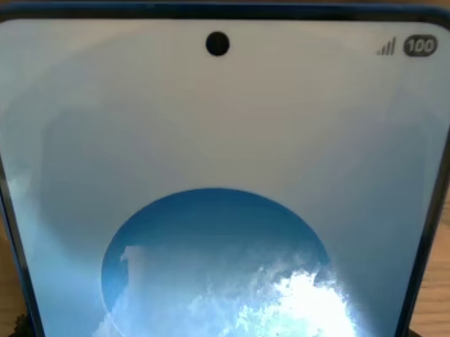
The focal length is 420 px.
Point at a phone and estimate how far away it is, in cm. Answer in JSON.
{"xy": [223, 138], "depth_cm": 6.8}
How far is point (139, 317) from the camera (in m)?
0.083
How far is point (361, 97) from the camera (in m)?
0.066
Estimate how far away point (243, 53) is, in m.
0.063
